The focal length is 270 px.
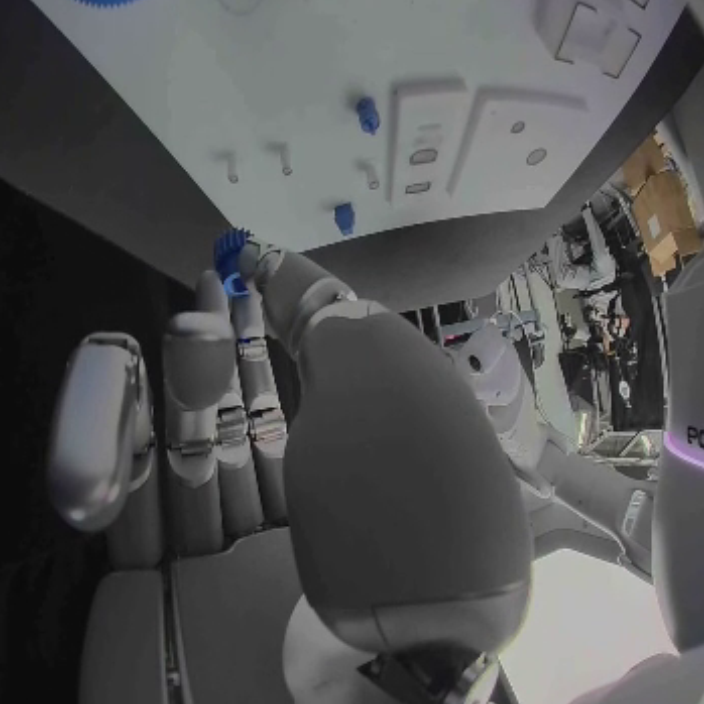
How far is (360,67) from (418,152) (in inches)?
3.24

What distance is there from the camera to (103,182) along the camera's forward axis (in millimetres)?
138

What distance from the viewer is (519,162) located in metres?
0.219

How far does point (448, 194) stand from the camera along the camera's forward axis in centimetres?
27.0

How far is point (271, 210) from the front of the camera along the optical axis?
24.2cm

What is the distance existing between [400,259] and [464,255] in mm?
121

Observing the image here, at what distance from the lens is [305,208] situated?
0.253m

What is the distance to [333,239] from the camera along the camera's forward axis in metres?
0.316

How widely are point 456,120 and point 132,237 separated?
30.6cm

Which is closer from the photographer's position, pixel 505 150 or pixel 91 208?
pixel 91 208

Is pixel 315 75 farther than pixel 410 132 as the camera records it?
No

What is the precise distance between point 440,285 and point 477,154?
356mm

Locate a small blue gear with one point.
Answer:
(230, 251)

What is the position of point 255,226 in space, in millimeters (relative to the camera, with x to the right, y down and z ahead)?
(-97, -105, 256)

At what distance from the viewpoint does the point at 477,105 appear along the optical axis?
16.4 centimetres

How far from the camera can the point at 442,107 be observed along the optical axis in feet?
0.528

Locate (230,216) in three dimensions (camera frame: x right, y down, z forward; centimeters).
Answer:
(-11.3, -10.6, 23.1)

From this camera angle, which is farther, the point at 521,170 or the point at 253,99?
the point at 521,170
